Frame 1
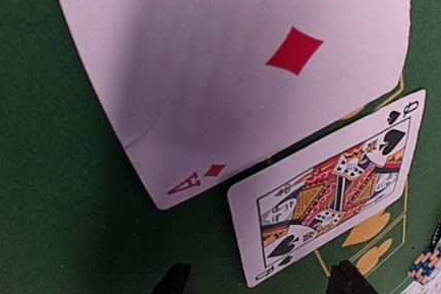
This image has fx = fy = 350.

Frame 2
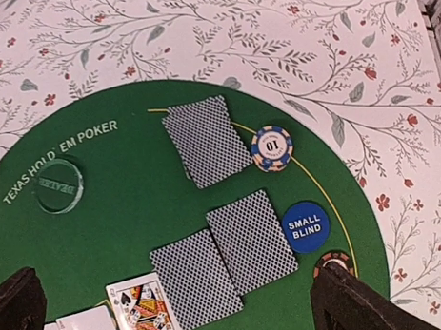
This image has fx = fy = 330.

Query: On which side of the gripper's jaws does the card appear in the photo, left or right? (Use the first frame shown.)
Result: Right.
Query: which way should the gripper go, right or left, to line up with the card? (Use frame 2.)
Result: Left.
